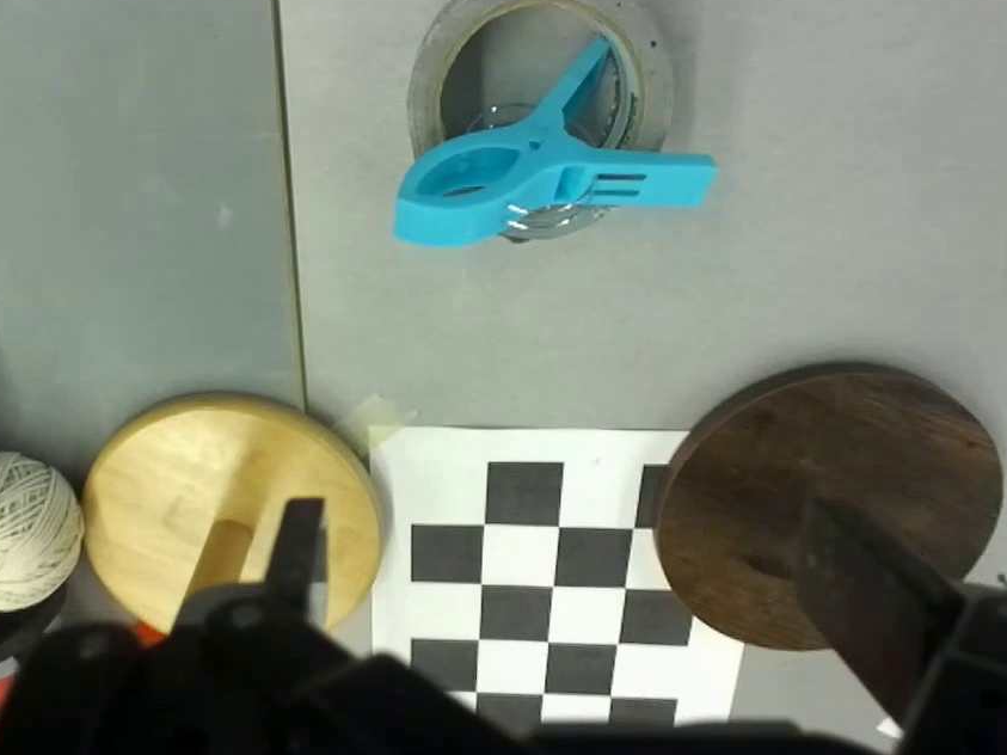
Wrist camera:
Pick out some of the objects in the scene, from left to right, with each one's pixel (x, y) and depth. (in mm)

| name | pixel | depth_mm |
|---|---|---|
| light round wooden board | [154, 496] | 463 |
| checkerboard paper | [521, 575] | 493 |
| dark round wooden board | [891, 446] | 427 |

